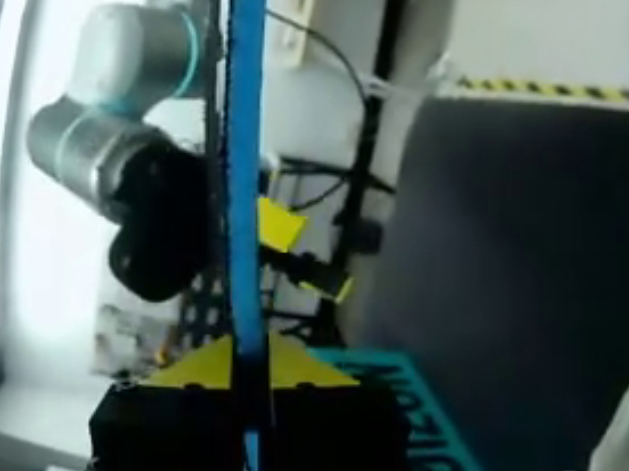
1. Is the point at <1, 444> more in the foreground than the point at <90, 180>?
no
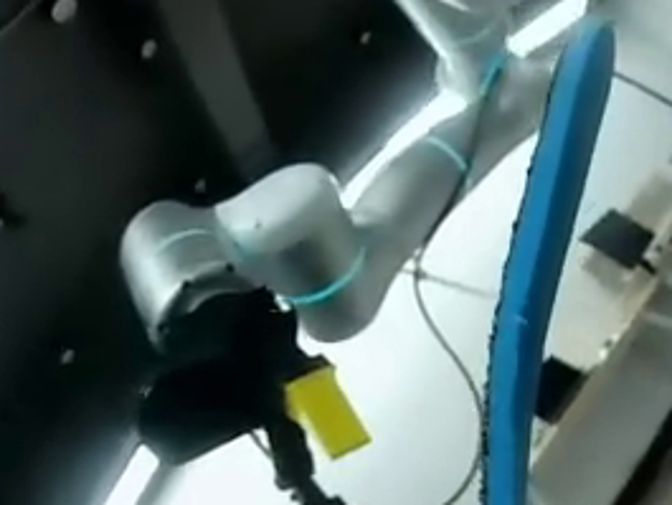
2. Is the point at <341, 237> more in the foreground than the point at <627, 59>?
yes
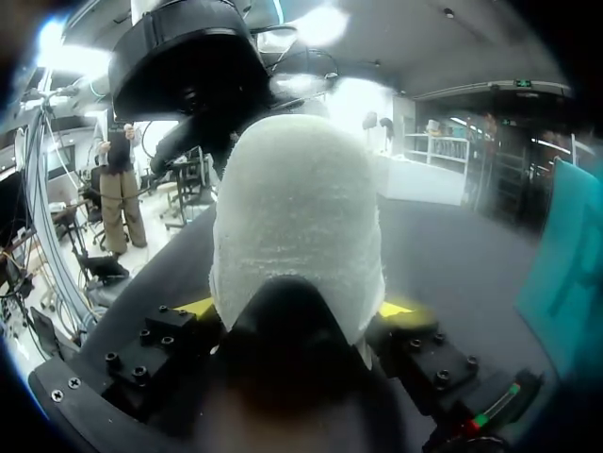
3. Is the point at <346, 151> more in the foreground than the point at <348, 64>?
yes
